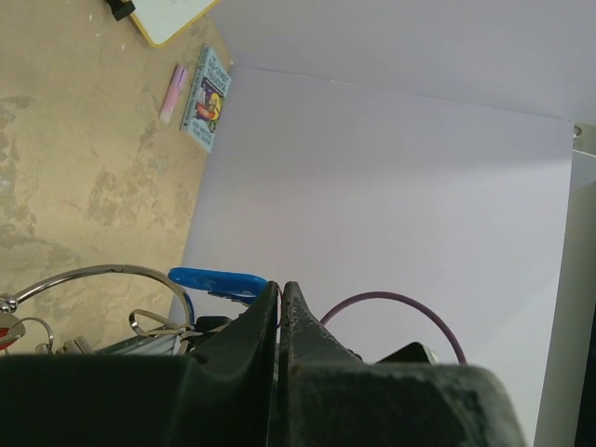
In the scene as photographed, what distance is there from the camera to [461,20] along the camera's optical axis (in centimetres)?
66.5

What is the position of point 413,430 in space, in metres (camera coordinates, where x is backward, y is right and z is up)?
(-0.029, 0.009, -0.016)

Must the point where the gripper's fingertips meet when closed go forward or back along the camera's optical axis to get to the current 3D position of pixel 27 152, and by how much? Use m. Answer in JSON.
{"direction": "forward", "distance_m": 0.255}

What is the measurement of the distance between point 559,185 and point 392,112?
1.509ft

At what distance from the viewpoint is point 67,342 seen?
1.760ft

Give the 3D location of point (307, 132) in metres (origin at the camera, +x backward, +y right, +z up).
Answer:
(-0.977, 0.014, 0.253)

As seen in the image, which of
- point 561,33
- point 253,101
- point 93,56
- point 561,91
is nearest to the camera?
point 93,56

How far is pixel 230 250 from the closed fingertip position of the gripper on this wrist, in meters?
0.826

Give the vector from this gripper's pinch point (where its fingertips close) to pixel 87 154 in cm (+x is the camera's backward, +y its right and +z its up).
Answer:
(-34.9, -29.1, 12.5)

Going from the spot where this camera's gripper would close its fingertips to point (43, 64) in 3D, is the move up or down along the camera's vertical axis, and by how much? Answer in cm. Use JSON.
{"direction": "up", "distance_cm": 20.6}

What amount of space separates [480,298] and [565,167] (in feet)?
1.316

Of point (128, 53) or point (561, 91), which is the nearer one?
point (128, 53)

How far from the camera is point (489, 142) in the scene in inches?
36.63

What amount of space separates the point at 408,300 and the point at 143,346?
0.629 m

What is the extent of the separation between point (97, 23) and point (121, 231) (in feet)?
1.038

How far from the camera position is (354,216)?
0.943m

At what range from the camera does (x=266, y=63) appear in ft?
3.169

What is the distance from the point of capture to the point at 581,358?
1.620 meters

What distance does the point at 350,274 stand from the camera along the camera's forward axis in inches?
36.57

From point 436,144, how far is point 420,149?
0.043 metres

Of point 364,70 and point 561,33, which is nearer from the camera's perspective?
point 561,33

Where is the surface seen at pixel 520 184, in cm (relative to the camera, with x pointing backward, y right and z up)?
(-91.4, 55.3, 10.7)

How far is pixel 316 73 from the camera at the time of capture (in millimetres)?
961

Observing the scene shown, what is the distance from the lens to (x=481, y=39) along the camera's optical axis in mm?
705

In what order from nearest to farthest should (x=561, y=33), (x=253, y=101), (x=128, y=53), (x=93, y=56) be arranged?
(x=93, y=56) → (x=128, y=53) → (x=561, y=33) → (x=253, y=101)

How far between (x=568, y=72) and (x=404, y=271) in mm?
555

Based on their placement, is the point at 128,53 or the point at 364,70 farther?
the point at 364,70
